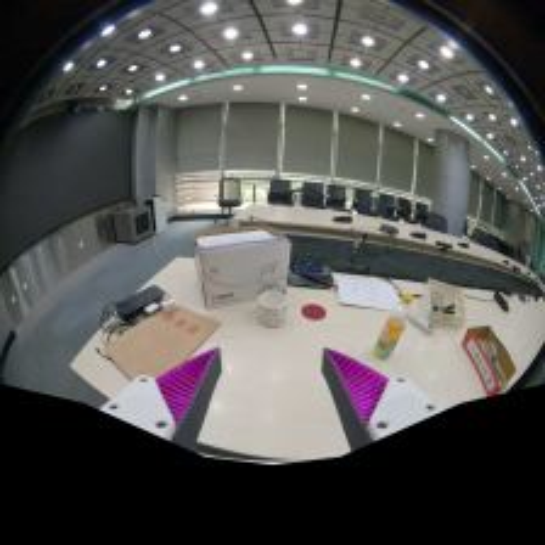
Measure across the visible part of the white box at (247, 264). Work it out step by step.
True size ≈ 31.9 cm
Edge pixels: (197, 272), (289, 259)
Size in pixels = √((289 - 197)² + (272 - 259)²) = 93 px
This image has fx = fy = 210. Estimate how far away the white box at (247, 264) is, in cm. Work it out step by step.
Distance = focal length × true size / size in pixels = 210 × 31.9 / 93 = 72.0 cm
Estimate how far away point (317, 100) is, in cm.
357.1
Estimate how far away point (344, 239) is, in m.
1.992
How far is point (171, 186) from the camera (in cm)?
449.4
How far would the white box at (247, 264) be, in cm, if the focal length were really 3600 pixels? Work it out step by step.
Distance = focal length × true size / size in pixels = 3600 × 31.9 / 93 = 1234.8 cm
